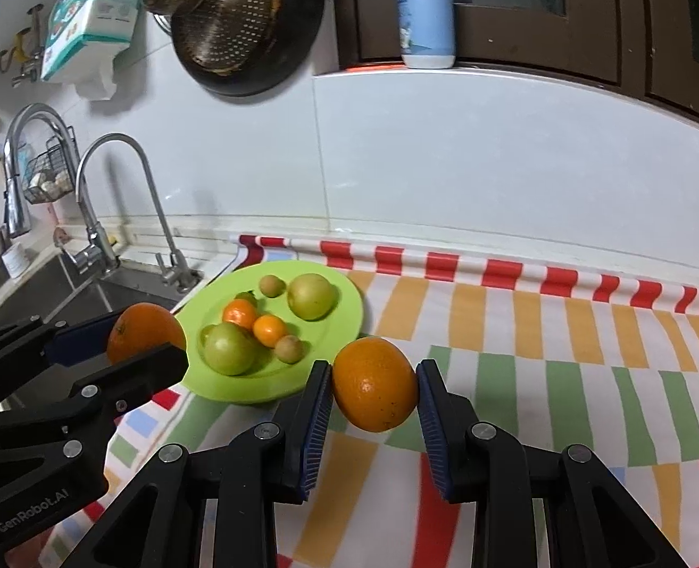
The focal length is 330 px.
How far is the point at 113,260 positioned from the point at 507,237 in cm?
71.5

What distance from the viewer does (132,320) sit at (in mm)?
122

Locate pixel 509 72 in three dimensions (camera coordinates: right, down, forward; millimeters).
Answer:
(172, -235, 275)

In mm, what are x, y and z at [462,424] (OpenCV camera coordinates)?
(31, 39, 81)

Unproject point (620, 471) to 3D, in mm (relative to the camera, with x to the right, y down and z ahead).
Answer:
(212, 153, 161)

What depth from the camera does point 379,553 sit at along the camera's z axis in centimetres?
16.0

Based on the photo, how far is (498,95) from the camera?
269 millimetres

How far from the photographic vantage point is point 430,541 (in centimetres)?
16.3

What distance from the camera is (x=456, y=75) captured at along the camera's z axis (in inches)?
10.74

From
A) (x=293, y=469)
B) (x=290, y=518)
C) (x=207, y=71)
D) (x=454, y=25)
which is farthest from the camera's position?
(x=207, y=71)

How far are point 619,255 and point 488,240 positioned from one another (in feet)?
0.59

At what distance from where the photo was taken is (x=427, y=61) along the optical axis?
28.3 centimetres

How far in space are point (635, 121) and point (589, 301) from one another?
0.23m

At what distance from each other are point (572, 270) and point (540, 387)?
16.0 centimetres

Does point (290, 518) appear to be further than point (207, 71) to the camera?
No

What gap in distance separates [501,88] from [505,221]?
0.15 m

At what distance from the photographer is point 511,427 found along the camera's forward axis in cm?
22.4

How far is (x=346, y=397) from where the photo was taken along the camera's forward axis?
4.24 inches

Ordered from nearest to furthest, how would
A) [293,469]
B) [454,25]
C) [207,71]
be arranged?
[293,469], [454,25], [207,71]

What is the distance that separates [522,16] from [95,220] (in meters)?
0.78

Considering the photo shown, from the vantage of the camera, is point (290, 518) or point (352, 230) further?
point (352, 230)

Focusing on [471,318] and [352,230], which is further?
[352,230]

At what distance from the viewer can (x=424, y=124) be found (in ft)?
1.04
